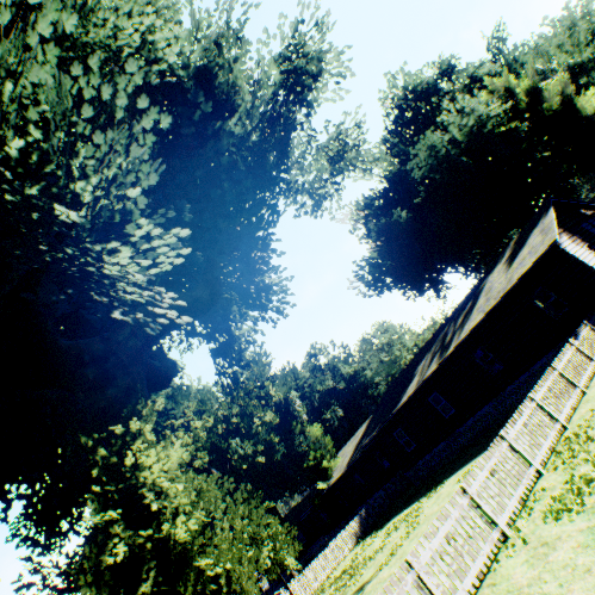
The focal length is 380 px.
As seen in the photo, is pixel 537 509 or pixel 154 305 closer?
pixel 537 509

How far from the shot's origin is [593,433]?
10511mm

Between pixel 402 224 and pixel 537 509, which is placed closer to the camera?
pixel 537 509

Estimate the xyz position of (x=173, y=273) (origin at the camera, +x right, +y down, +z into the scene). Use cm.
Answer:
(-949, -188, 2841)

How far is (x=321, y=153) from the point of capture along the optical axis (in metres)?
24.9

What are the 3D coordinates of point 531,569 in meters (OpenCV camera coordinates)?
(4.11, 4.78, 7.43)

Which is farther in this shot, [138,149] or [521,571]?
[138,149]

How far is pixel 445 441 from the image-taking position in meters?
27.5

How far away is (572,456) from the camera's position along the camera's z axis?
33.5 ft

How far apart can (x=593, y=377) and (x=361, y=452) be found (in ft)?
85.9

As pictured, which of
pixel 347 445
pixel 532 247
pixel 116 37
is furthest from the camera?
pixel 347 445

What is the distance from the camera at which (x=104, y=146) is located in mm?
10004

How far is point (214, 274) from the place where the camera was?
785 inches

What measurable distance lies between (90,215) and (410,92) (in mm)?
41800

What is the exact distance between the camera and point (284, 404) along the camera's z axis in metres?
47.7

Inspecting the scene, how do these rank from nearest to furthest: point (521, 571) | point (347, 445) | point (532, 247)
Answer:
point (521, 571)
point (532, 247)
point (347, 445)

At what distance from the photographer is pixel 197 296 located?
794 inches

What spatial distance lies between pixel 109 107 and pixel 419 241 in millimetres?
28521

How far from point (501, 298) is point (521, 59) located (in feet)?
113

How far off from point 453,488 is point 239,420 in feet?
86.6

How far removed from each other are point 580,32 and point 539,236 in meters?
23.1

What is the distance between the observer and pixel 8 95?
8379 mm

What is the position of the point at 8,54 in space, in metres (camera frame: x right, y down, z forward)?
(-7.29, -6.14, 8.77)
